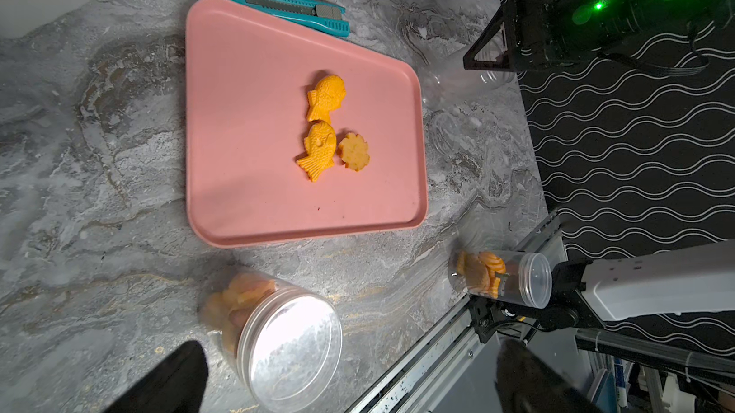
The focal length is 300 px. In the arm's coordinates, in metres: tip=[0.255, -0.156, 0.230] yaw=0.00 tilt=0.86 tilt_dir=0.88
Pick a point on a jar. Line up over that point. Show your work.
Jar: pixel (275, 328)
Where the gripper would land: (207, 284)
Offset right in the picture ≈ 0.010 m
Offset up in the picture ≈ -0.010 m
Picture right, in the arm's axes = (cos(yaw), sin(yaw)) = (cos(0.00), sin(0.00)) = (1.000, 0.000)
Picture up, in the arm's axes = (-sin(yaw), cos(yaw)) = (0.000, 1.000)
Move = offset right × picture right + offset up × picture up = 0.010 × (1.000, 0.000) + (-0.010) × (0.000, 1.000) = (0.010, -0.010) m
Goal = tip + move = (0.255, -0.156) + (0.010, -0.010) = (0.265, -0.166) m
Length of the move = √(0.010² + (-0.010)²) = 0.014 m
Lined up already (within 0.02 m)? 0.014 < 0.02, so yes
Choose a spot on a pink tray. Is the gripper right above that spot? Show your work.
Pink tray: pixel (256, 59)
Where the gripper would land: (207, 284)
Offset right in the picture ≈ 0.031 m
Offset up in the picture ≈ 0.207 m
Picture right, in the arm's axes = (cos(yaw), sin(yaw)) = (cos(0.00), sin(0.00)) = (1.000, 0.000)
Picture up, in the arm's axes = (-sin(yaw), cos(yaw)) = (0.000, 1.000)
Move = offset right × picture right + offset up × picture up = 0.031 × (1.000, 0.000) + 0.207 × (0.000, 1.000) = (0.031, 0.207) m
Goal = tip + move = (0.255, -0.156) + (0.031, 0.207) = (0.286, 0.051) m
Length of the move = √(0.031² + 0.207²) = 0.209 m
Lined up (within 0.02 m)? 0.209 ≥ 0.02, so no
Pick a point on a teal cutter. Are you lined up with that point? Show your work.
Teal cutter: pixel (308, 12)
Where the gripper would land: (207, 284)
Offset right in the picture ≈ 0.085 m
Offset up in the picture ≈ 0.277 m
Picture right, in the arm's axes = (cos(yaw), sin(yaw)) = (cos(0.00), sin(0.00)) = (1.000, 0.000)
Picture up, in the arm's axes = (-sin(yaw), cos(yaw)) = (0.000, 1.000)
Move = offset right × picture right + offset up × picture up = 0.085 × (1.000, 0.000) + 0.277 × (0.000, 1.000) = (0.085, 0.277) m
Goal = tip + move = (0.255, -0.156) + (0.085, 0.277) = (0.340, 0.121) m
Length of the move = √(0.085² + 0.277²) = 0.290 m
Lined up (within 0.02 m)? 0.290 ≥ 0.02, so no
